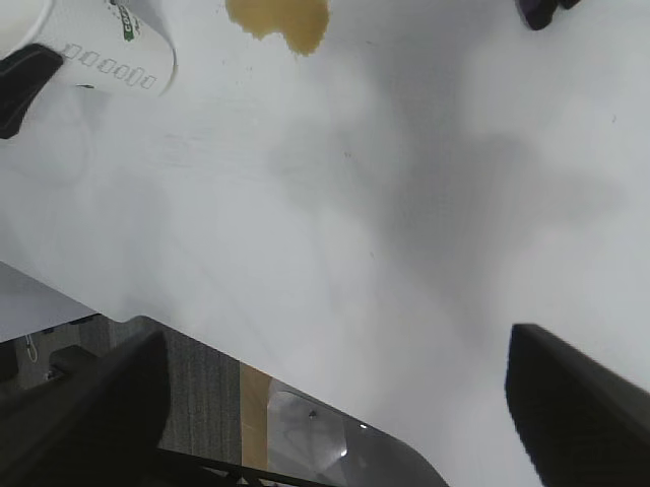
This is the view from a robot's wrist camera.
(1) which is deeper the spot at 186,353 or the spot at 295,471
[a] the spot at 186,353 [b] the spot at 295,471
Solution: [a] the spot at 186,353
(2) Of the two, the spot at 202,393 and the spot at 194,50, which is closest to the camera?
[a] the spot at 202,393 [b] the spot at 194,50
Solution: [b] the spot at 194,50
(3) From the camera, how far is the spot at 473,137?
[a] 29.5 cm [b] 47.4 cm
Solution: [a] 29.5 cm
(4) Based on this photo, what's the distance between the spot at 194,50 and the spot at 186,353?
[a] 147.3 cm [b] 104.5 cm
Solution: [a] 147.3 cm
(5) distance the spot at 548,80 and the spot at 473,137
[a] 4.7 cm [b] 3.1 cm
Solution: [a] 4.7 cm
(6) From this vantage point, how far off is the spot at 566,293?
[a] 27.7 cm [b] 42.7 cm [c] 66.0 cm [d] 101.9 cm
Solution: [a] 27.7 cm
